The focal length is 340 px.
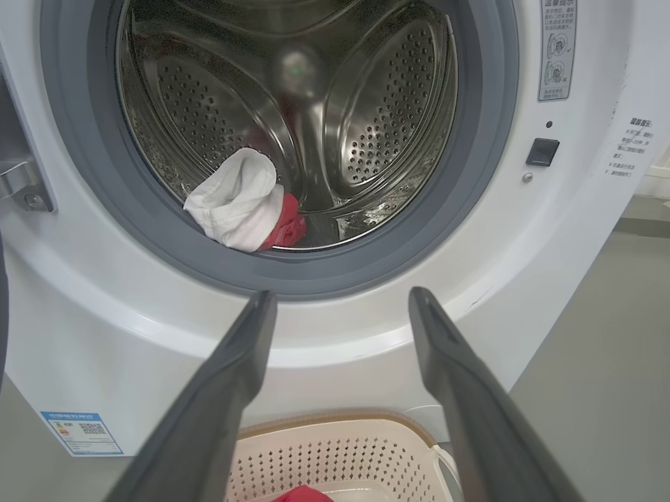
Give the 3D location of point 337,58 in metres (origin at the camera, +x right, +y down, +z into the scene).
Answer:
(0.003, -0.281, 0.485)

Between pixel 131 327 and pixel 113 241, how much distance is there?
0.09 m

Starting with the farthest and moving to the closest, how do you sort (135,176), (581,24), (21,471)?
(21,471) > (135,176) > (581,24)

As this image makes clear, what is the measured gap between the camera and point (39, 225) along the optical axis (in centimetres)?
26.7

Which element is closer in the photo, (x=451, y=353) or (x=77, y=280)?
(x=451, y=353)

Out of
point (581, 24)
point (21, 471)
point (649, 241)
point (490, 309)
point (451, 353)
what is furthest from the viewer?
point (649, 241)

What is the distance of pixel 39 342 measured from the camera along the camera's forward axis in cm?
32.2

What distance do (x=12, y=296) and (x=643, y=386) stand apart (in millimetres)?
980

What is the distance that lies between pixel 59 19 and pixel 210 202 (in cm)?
17.6

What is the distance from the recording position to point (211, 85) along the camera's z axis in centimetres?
50.3

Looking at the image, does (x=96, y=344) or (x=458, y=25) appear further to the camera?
(x=96, y=344)

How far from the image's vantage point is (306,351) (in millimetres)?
376

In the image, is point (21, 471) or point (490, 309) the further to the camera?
point (21, 471)

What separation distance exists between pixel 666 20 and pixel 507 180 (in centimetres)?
14.2

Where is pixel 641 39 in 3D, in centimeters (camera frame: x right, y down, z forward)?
(20.3, -14.1, 20.8)

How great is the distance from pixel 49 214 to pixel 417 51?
49.7 centimetres

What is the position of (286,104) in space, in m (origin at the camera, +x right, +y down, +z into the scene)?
(-0.078, -0.231, 0.532)

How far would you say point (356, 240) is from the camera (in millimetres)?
365

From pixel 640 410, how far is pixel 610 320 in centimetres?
24.7

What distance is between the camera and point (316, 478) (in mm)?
461

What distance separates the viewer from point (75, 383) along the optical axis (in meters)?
0.36

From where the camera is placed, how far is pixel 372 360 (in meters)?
0.38

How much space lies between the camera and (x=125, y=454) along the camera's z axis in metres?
0.46
